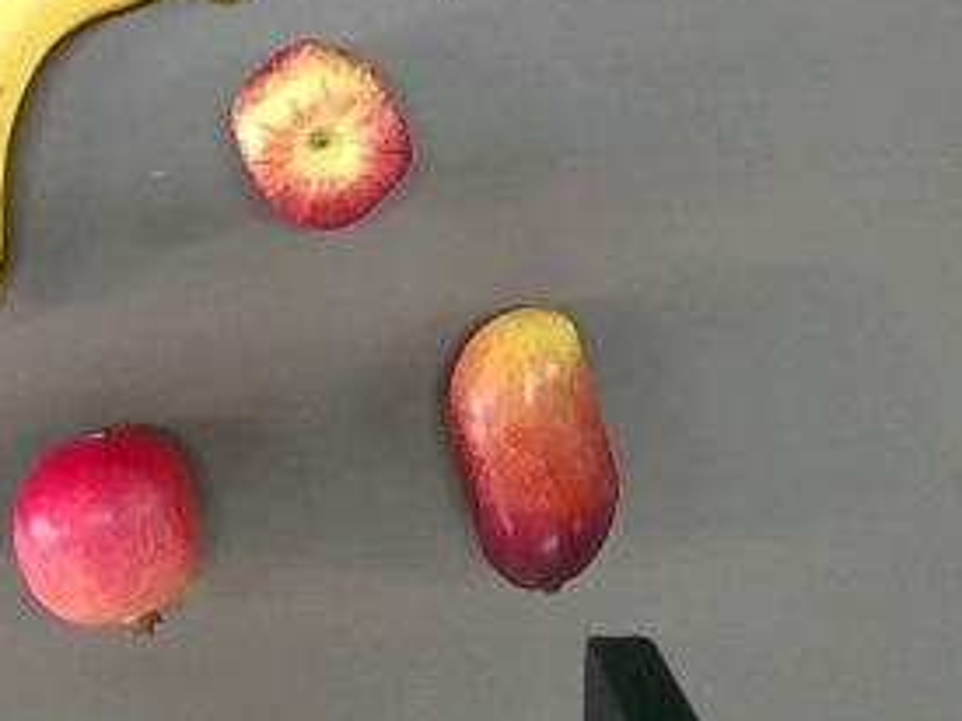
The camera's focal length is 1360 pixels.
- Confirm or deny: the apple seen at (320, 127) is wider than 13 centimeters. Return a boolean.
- False
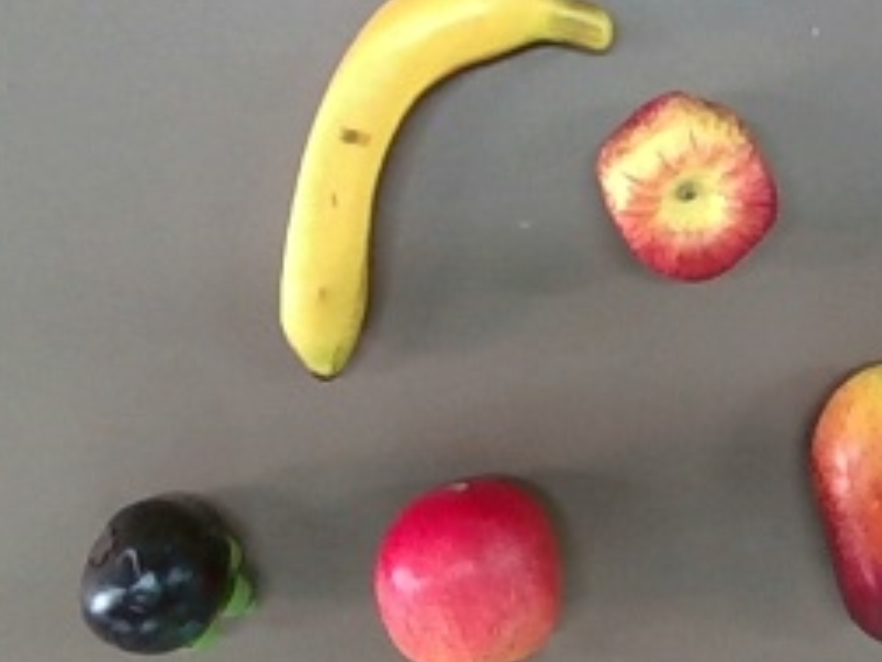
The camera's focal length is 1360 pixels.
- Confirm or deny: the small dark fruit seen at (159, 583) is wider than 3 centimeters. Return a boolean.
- True
